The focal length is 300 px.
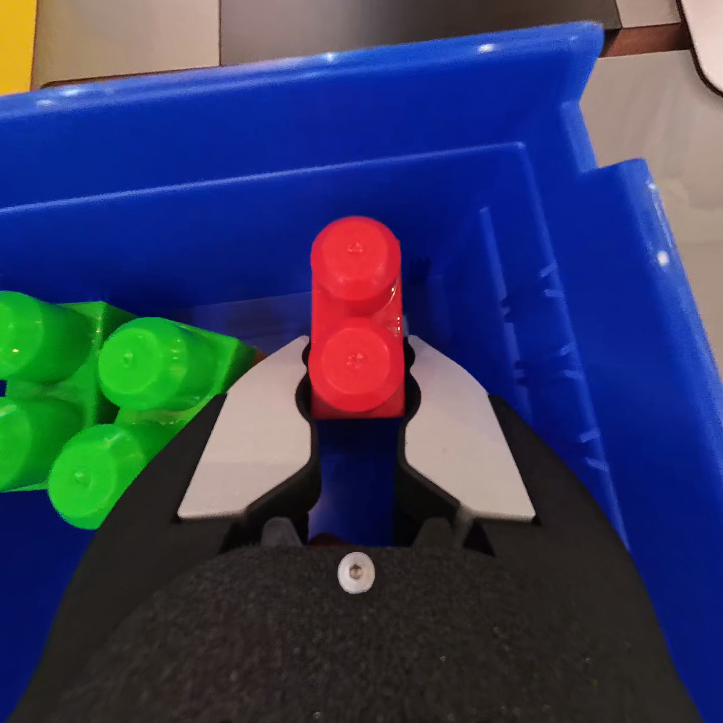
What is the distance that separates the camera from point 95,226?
10.4 centimetres

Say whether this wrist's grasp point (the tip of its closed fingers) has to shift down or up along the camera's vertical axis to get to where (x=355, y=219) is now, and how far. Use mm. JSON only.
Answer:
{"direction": "up", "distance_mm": 32}

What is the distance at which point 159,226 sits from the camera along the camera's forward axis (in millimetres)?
108

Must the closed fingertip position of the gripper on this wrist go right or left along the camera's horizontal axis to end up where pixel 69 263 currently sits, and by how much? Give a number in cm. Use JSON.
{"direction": "left", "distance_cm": 11.4}

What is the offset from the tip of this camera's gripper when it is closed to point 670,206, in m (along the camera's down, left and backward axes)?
(-0.078, -0.175, -0.028)

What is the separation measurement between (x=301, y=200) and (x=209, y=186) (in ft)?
0.094

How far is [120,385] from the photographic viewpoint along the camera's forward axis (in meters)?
0.083

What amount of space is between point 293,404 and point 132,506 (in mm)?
42

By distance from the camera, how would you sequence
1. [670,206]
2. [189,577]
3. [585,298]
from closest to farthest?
[189,577], [585,298], [670,206]

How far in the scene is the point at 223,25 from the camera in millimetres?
200

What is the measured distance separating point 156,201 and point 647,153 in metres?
0.255

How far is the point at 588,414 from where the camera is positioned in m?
0.080

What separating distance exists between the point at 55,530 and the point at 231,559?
0.448 ft

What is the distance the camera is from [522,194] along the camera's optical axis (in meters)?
0.095

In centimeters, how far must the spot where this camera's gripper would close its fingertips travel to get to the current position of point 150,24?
26.4

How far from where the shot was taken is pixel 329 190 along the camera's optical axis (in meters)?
0.102

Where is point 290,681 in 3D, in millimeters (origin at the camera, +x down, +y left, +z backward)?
(41, 9, -39)

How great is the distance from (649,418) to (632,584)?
3.3 cm

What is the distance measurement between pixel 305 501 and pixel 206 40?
0.948 ft

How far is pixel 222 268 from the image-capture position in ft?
0.447

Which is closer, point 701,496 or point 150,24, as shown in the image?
point 701,496

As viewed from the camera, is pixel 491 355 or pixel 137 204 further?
pixel 491 355

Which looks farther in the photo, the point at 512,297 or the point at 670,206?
the point at 670,206

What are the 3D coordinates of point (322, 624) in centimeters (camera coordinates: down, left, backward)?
(3.8, 0.6, -4.3)

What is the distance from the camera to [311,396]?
102 mm

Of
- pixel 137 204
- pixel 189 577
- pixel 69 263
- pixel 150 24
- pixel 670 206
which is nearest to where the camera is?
pixel 189 577

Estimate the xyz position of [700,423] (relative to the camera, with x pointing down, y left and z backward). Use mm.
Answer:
(11, -63, -56)
